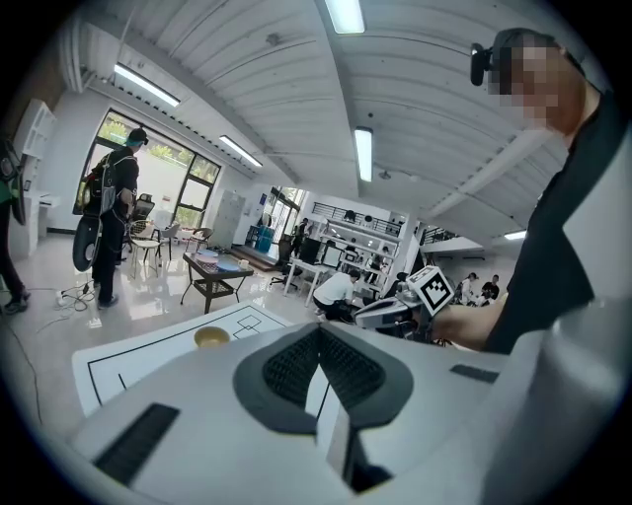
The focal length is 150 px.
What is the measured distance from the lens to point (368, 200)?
12.120 feet

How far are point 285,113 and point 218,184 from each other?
3186 mm

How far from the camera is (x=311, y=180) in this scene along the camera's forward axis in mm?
4104

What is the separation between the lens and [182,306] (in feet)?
4.520

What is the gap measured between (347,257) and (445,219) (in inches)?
112.55

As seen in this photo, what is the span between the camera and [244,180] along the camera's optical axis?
4504mm

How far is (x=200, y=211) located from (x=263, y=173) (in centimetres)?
232.1

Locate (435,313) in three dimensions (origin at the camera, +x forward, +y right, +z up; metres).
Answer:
(0.216, 0.215, -0.115)

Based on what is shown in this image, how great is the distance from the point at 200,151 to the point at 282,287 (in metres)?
4.249

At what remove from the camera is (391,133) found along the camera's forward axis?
1.567 meters

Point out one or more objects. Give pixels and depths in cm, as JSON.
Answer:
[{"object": "round tan bowl", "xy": [210, 336], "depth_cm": 40.7}]

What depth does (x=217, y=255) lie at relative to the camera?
163.6cm

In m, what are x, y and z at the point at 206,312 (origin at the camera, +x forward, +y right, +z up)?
(1.252, -1.118, -0.636)

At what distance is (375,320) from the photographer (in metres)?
0.254

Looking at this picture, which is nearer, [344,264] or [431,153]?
[431,153]

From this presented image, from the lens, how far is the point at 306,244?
9.229 feet

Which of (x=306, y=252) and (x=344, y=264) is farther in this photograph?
(x=344, y=264)

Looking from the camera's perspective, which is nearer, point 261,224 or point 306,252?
point 306,252
